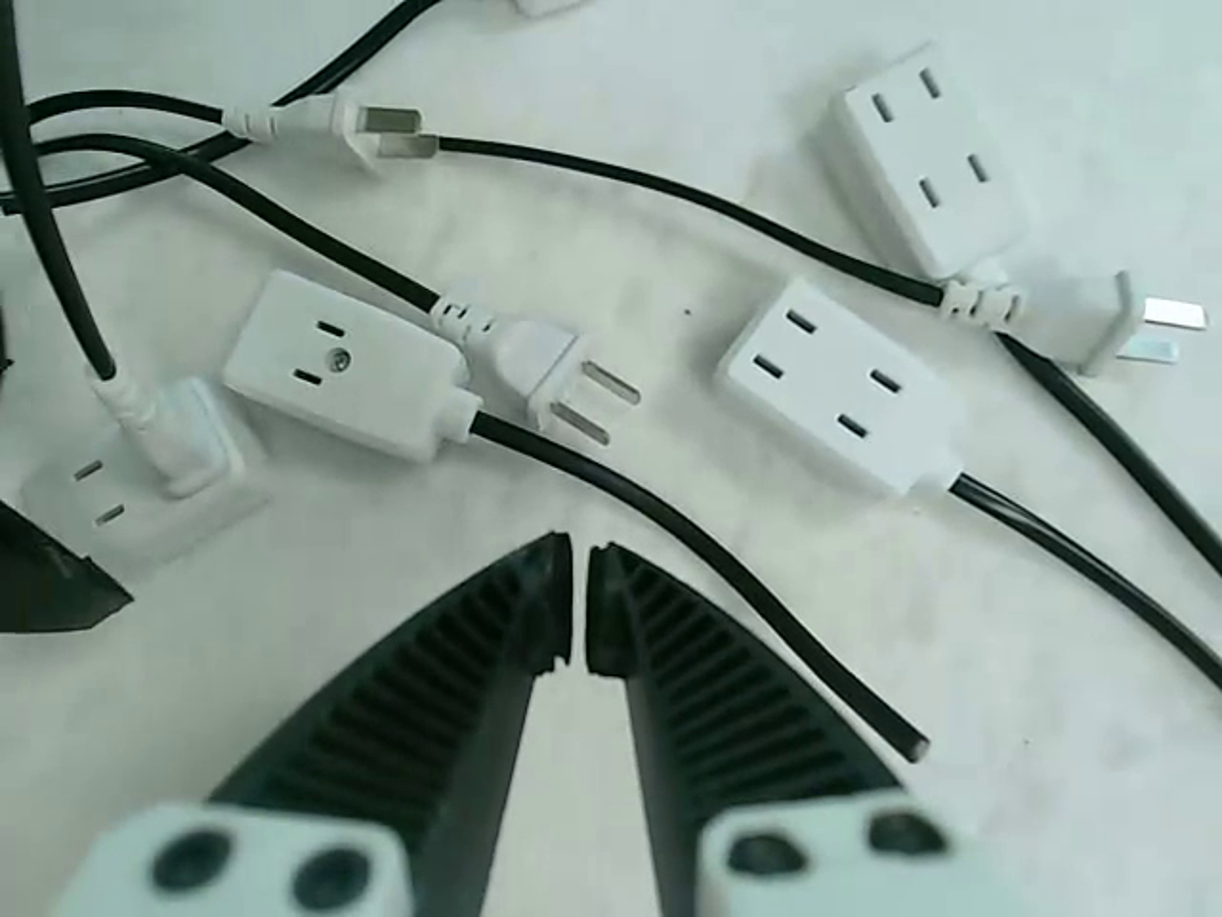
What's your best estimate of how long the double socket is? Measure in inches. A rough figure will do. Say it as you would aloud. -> two inches
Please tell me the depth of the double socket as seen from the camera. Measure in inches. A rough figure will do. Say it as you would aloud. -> seven inches
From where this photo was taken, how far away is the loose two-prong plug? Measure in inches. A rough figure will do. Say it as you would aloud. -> eight inches
